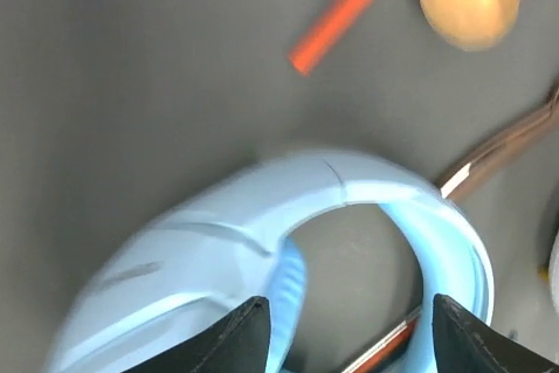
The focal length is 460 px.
* **jaw tips to the light blue headphones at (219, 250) forward along the gripper's pointing direction:** 0.019 m
* **forward end effector travel left to the orange-tipped chopstick at (331, 20):** 0.114 m
* **the light blue headphones side relative to gripper (left/right):** left
* **the orange-tipped chopstick at (331, 20) offset from gripper (L/R):** 0.008 m left
